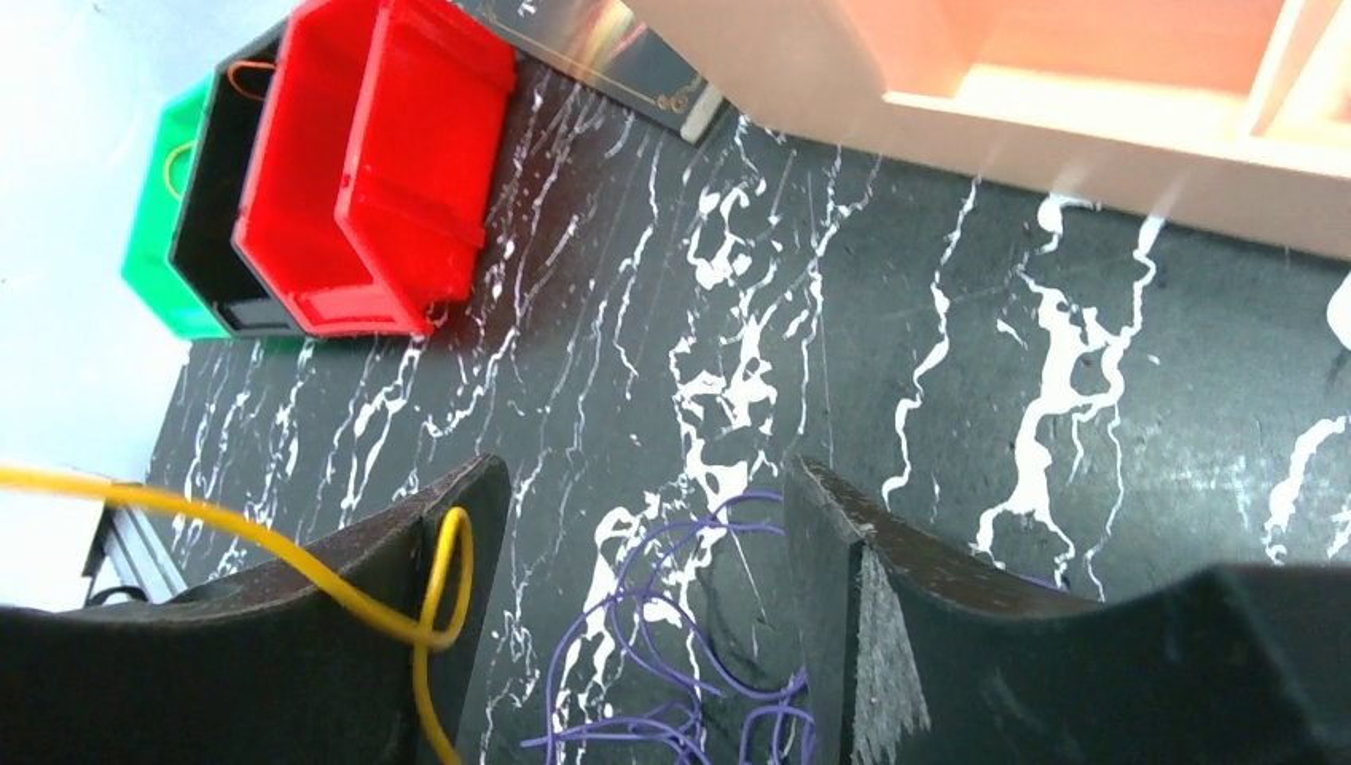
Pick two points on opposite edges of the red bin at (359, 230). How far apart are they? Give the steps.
True span: about 13.2 cm
Edge pixels: (258, 140), (488, 192)
Apparent span = sqrt((488 - 258)^2 + (192 - 140)^2) = 236 px
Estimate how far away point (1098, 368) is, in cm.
18.1
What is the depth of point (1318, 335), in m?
0.155
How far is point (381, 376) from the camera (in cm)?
40.8
